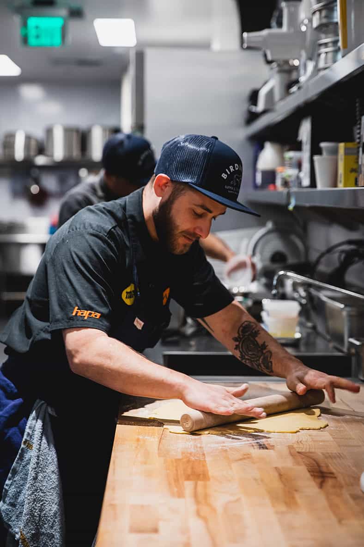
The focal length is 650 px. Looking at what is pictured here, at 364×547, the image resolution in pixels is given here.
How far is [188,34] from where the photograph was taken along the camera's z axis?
6316 millimetres

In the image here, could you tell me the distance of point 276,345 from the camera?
1.92 metres

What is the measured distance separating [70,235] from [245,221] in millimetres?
2652

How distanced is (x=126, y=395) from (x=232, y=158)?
2.30 ft

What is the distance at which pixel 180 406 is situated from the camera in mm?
1652

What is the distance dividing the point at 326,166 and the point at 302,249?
5.41 feet

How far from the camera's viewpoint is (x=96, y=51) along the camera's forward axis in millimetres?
6684

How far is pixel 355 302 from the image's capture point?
2312 mm

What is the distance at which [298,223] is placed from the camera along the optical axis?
13.2 feet

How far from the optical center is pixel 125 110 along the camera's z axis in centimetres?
749

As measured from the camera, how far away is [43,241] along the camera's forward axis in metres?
7.81

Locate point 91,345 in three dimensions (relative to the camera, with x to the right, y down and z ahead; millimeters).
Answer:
(-210, 168, 1499)

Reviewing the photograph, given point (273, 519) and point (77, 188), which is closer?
point (273, 519)

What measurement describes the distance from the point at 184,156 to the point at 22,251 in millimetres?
6560

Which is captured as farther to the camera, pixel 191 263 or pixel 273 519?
pixel 191 263

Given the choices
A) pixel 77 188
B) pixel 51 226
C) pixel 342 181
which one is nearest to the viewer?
pixel 342 181

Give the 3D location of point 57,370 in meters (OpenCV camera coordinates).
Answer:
(-0.33, 0.26, 1.74)

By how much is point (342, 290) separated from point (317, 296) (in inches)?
21.5

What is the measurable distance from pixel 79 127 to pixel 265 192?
582cm

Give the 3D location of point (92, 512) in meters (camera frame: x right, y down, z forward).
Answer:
(-0.25, 0.66, 1.78)

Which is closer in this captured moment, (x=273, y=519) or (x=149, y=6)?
(x=273, y=519)

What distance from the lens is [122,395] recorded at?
1776mm

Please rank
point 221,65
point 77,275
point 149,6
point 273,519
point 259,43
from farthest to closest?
1. point 149,6
2. point 221,65
3. point 259,43
4. point 77,275
5. point 273,519
